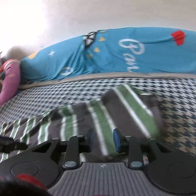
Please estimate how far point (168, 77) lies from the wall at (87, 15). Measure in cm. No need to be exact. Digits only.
42
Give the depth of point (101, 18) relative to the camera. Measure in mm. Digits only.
396
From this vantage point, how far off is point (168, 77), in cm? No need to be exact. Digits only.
31
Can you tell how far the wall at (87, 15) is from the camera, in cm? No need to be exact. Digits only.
40
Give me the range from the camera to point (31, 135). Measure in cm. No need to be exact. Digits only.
25
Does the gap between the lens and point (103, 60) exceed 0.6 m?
nope
